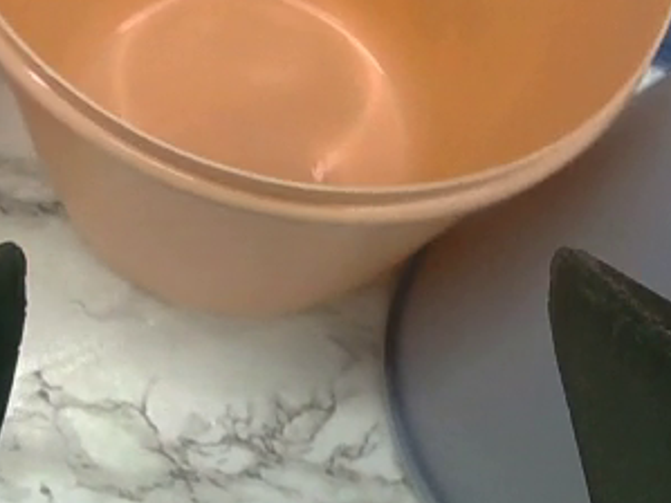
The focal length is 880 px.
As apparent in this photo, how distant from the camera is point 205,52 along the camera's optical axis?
487 millimetres

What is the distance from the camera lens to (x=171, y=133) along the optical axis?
472 mm

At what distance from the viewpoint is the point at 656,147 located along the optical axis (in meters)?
0.27

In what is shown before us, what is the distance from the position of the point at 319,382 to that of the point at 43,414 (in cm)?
13.6

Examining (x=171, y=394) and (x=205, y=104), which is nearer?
(x=171, y=394)

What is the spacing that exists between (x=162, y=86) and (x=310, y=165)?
0.304ft

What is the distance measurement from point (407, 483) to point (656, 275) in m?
0.23

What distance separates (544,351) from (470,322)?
0.06m

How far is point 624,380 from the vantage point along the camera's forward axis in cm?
11.6

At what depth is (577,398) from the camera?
138 millimetres

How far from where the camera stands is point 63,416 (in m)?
0.43

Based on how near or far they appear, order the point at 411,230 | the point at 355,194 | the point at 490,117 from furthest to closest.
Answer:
the point at 490,117
the point at 411,230
the point at 355,194

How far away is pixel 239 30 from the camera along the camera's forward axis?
19.44 inches

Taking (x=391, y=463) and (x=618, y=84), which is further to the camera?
(x=391, y=463)

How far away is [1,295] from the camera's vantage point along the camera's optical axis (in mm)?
138

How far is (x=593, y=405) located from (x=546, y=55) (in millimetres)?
258

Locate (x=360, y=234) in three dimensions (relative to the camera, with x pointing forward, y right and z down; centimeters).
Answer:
(24.8, 0.7, -0.5)

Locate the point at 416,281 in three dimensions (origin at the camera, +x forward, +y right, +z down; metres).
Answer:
(0.457, 0.041, 0.015)

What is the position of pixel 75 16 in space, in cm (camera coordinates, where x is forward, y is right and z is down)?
(43.6, -13.2, -11.9)

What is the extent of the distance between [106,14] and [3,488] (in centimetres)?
24.1

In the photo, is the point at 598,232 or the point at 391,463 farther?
the point at 391,463

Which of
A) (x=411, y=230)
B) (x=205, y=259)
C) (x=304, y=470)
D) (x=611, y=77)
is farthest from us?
(x=304, y=470)

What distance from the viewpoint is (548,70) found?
0.36m
